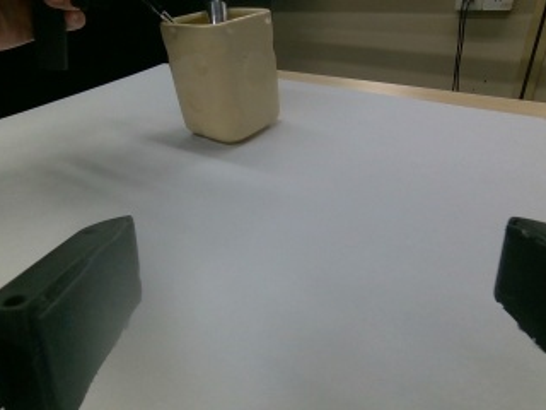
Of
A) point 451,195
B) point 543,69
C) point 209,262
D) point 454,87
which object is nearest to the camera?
point 209,262

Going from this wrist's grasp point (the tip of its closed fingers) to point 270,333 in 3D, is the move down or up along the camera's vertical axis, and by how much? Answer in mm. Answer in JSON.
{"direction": "down", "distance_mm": 57}

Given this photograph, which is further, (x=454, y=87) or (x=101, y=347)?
(x=454, y=87)

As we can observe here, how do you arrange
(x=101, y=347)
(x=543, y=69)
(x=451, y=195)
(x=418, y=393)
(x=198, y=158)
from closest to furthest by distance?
(x=101, y=347) → (x=418, y=393) → (x=451, y=195) → (x=198, y=158) → (x=543, y=69)

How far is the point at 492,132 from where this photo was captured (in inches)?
12.77

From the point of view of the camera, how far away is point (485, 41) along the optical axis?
1.22 m

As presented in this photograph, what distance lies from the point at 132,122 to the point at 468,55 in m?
1.26

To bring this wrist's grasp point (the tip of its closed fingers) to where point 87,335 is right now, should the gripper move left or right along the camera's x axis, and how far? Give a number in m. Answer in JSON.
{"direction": "left", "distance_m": 0.046}

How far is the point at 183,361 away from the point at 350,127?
0.889 ft

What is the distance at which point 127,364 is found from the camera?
17.7 cm

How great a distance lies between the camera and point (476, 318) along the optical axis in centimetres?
17.4

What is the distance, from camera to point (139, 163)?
1.153ft

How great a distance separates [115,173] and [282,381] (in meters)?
0.26

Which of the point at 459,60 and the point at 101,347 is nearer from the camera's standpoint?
the point at 101,347

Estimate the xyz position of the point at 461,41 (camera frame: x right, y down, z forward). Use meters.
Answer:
(0.655, -0.566, 1.261)

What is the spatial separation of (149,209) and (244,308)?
0.13 m

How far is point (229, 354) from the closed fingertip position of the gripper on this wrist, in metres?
0.10

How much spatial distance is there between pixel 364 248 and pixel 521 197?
11.9 centimetres

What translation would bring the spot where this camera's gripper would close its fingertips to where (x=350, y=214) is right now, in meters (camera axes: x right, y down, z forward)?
(0.041, 0.000, 0.140)

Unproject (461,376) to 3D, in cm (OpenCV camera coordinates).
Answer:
(7.9, 7.2, 15.2)

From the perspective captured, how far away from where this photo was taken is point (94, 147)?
0.39m

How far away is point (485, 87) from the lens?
129.3 cm

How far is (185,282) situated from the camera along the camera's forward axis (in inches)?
8.55

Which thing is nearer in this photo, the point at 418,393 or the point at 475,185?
the point at 418,393

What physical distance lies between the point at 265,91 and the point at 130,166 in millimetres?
146

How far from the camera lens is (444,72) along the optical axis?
1.34 meters

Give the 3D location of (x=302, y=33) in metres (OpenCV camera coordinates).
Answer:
(0.130, -0.743, 1.597)
